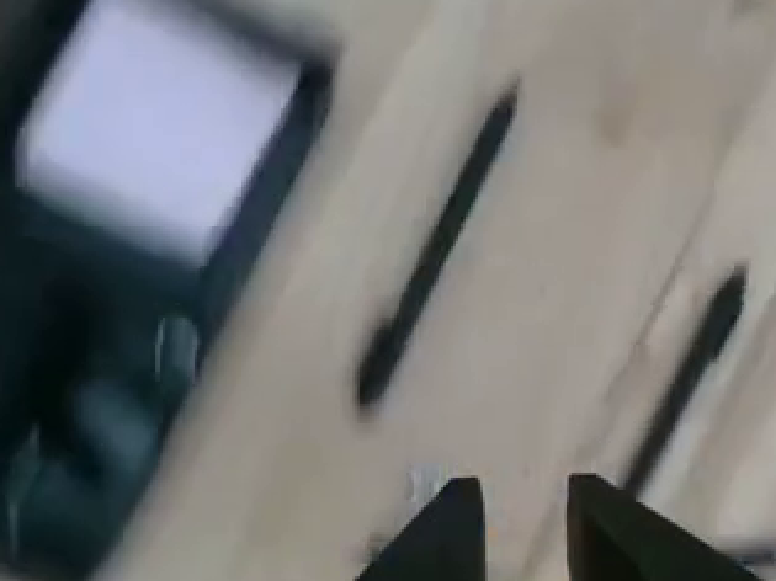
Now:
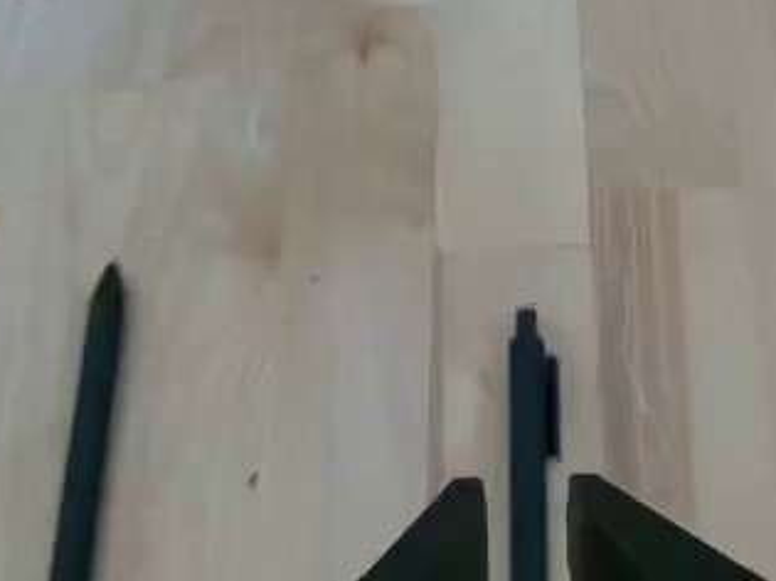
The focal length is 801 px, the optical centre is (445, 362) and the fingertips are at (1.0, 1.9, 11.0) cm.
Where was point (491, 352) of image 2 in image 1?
[709, 282]
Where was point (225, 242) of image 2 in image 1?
[590, 109]
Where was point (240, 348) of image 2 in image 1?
[569, 191]
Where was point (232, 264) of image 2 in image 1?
[587, 128]
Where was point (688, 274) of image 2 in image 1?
out of view
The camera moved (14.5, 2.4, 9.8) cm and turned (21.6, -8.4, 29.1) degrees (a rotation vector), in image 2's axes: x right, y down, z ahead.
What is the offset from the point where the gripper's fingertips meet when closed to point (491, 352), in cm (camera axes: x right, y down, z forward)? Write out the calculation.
Match in image 1: (709, 282)
Lens distortion: small
With the camera's turn undone = (709, 282) rotated by (-21.6, 8.4, -29.1) degrees = (843, 421)
Shift in x = 843 - 491 = 352 px
Pixels from centre = 843 - 445 = 398 px
Depth = (focal length × move right - pixels from centre × move ahead) / shift = (801 × 14.5 - 398 × 9.8) / 352 = (11614.5 - 3900.4) / 352 = 7714.1 / 352 = 21.9 cm
Right of the camera = (x - centre x) × depth / focal length = (491 - 445) × 21.9 / 801 = 1.3 cm
Down from the camera = (y - centre y) × depth / focal length = (352 - 362) × 21.9 / 801 = -0.3 cm
From the fingertips = (right, down, depth) - fingertips = (1.3, -0.3, 21.9) - (1.0, 1.9, 11.0) = (0.3, -2.2, 10.9) cm
Between the fingers? no
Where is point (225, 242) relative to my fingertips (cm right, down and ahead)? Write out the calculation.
Match in image 1: (590, 109)
Lens distortion: small
With the camera's turn undone = (590, 109) rotated by (-21.6, 8.4, -29.1) degrees = (634, 339)
Shift in x = 634 - 225 = 409 px
Pixels from centre = 634 - 445 = 189 px
Depth = (focal length × move right - pixels from centre × move ahead) / shift = (801 × 14.5 - 189 × 9.8) / 409 = (11614.5 - 1852.2) / 409 = 9762.3 / 409 = 23.9 cm
Right of the camera = (x - centre x) × depth / focal length = (225 - 445) × 23.9 / 801 = -6.6 cm
Down from the camera = (y - centre y) × depth / focal length = (242 - 362) × 23.9 / 801 = -3.6 cm
From the fingertips = (right, down, depth) - fingertips = (-6.6, -3.6, 23.9) - (1.0, 1.9, 11.0) = (-7.6, -5.5, 12.9) cm
Between the fingers? no
